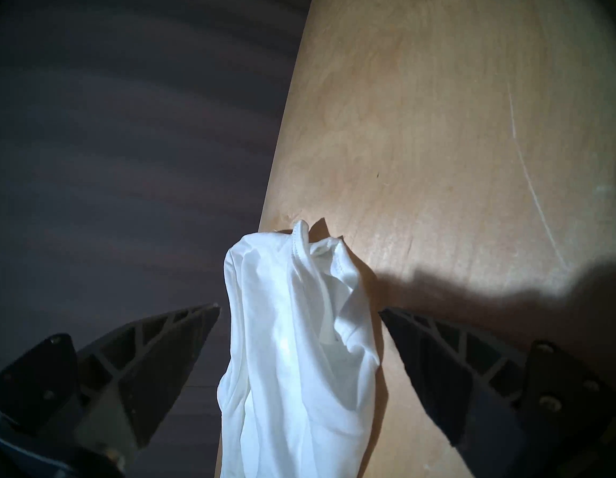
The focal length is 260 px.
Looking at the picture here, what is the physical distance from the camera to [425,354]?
0.080 meters

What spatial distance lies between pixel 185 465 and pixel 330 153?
1490 millimetres

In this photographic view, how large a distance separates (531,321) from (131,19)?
1.014 metres

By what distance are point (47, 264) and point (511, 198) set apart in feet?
3.375

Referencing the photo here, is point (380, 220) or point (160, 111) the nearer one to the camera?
point (380, 220)

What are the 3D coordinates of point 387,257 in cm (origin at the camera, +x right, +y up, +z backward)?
(4.2, -1.0, -13.7)

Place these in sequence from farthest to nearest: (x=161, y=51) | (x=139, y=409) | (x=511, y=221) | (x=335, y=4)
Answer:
(x=161, y=51) → (x=335, y=4) → (x=511, y=221) → (x=139, y=409)

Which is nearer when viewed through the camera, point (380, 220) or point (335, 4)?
point (380, 220)

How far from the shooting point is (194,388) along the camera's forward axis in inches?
36.93

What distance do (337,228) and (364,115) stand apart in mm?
80

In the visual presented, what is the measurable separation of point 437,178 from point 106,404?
141 mm

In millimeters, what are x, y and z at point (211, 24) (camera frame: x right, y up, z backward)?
(-286, 638, -666)

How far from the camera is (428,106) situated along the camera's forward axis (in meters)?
0.124

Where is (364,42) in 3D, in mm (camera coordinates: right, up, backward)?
(44, 153, -185)

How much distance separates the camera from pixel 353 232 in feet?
0.547

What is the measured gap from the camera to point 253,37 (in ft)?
2.361

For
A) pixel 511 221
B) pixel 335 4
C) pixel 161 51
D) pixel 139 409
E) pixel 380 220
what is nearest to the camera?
pixel 139 409

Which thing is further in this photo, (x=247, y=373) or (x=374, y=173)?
(x=247, y=373)

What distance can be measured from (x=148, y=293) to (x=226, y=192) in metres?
0.408

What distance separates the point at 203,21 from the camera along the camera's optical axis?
25.82 inches

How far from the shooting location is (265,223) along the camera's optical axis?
334 mm

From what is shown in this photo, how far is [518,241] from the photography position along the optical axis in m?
0.081

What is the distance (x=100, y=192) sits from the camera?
665 millimetres
